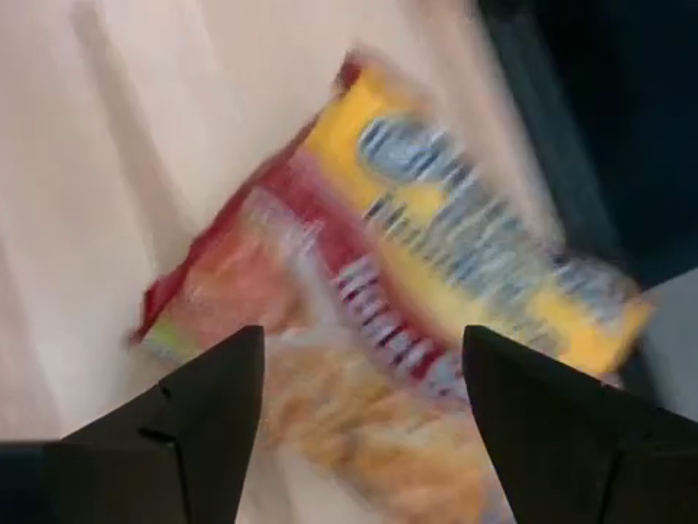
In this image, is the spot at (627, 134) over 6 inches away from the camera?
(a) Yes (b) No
a
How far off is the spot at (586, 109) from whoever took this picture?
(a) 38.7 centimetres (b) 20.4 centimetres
b
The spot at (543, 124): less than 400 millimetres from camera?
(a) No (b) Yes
b
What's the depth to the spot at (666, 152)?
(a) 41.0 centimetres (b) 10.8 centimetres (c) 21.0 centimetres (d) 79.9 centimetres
c
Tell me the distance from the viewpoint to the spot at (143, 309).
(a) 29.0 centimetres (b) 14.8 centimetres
b
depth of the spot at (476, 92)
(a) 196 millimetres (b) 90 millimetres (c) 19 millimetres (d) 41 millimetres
a
